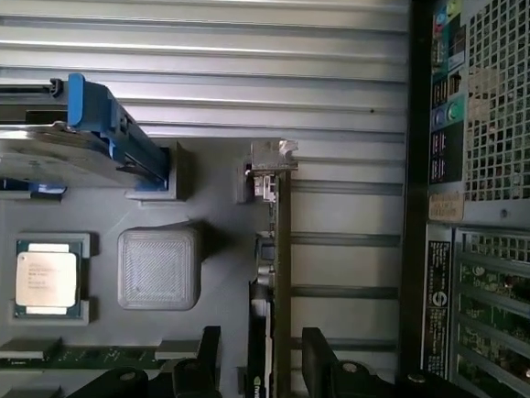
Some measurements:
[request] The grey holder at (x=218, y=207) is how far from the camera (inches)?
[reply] 10.4 in or so.
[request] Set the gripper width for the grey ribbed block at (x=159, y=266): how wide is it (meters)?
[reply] 0.029 m or so.
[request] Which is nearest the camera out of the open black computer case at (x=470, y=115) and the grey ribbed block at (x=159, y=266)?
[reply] The grey ribbed block.
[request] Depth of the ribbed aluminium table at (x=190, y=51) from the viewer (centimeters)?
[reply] The ribbed aluminium table at (x=190, y=51) sits about 27.5 cm away.
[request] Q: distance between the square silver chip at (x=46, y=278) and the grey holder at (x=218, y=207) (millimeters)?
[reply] Close to 129 mm.
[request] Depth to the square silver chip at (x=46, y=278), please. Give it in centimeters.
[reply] Roughly 24.6 cm.
